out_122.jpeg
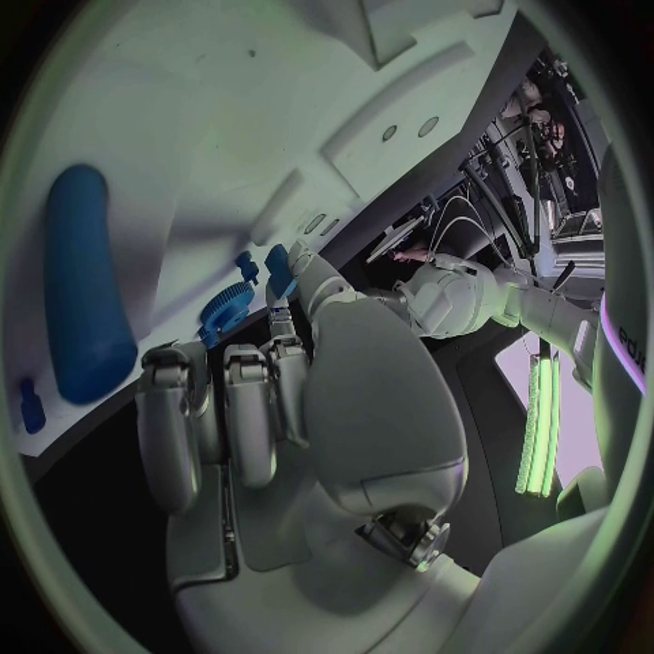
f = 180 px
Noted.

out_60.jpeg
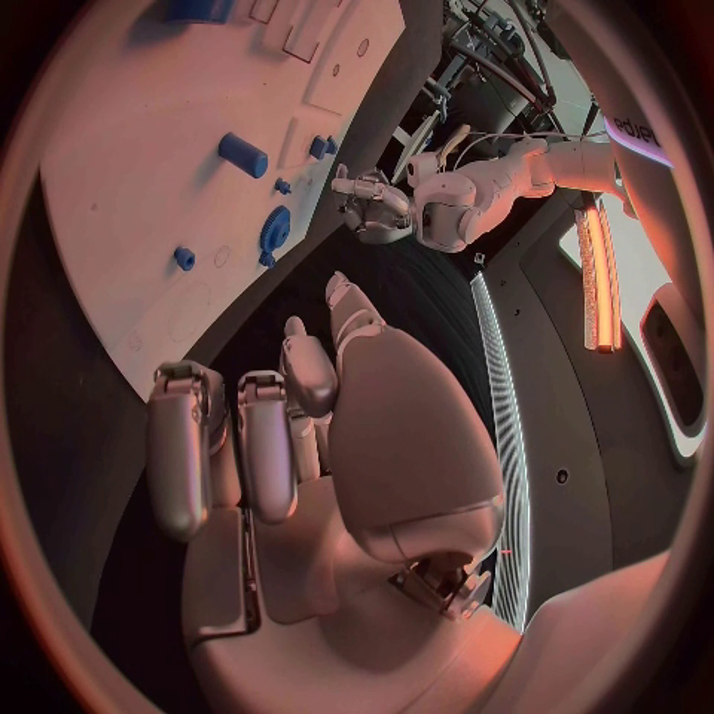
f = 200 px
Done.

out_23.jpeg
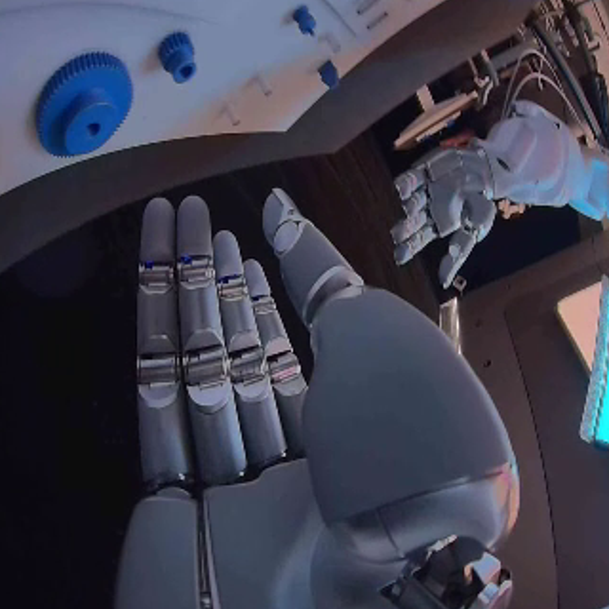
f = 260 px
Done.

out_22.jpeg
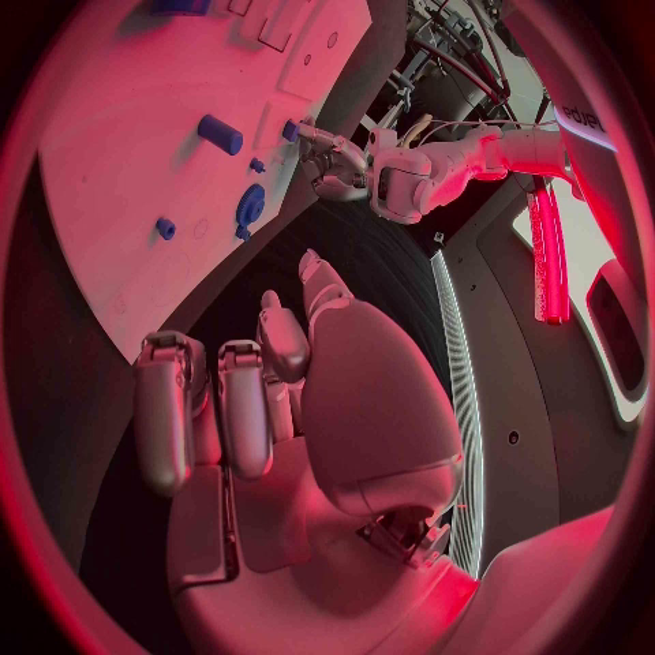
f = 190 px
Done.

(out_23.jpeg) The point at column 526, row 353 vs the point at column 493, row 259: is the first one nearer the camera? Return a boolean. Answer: True
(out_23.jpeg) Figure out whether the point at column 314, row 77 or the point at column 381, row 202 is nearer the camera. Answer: The point at column 314, row 77
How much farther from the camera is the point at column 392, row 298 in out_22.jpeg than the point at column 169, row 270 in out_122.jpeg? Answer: 1.272 m
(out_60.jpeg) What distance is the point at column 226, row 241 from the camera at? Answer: 0.178 m
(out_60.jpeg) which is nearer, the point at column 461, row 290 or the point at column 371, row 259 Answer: The point at column 371, row 259
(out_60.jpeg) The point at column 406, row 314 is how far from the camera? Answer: 1.249 m
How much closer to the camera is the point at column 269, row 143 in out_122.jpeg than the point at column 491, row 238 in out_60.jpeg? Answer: 2.105 m
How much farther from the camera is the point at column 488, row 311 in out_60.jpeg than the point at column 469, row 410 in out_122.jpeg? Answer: 0.524 m
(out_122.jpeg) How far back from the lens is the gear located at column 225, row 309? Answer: 0.161 m
